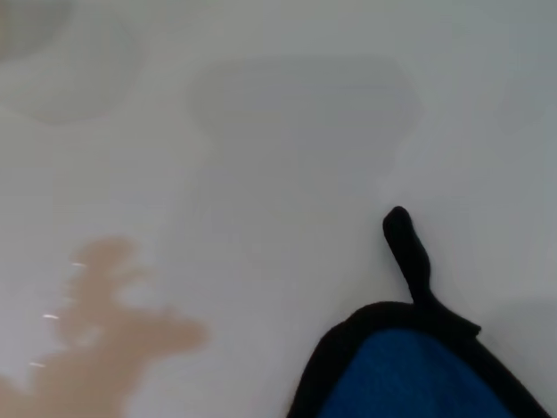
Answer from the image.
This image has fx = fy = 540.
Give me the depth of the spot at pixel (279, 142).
25.1 cm
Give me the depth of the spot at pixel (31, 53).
28.2 cm
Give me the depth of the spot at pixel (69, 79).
27.4 cm
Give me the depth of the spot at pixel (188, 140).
25.8 cm
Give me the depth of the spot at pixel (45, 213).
24.8 cm
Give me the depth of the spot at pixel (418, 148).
24.7 cm
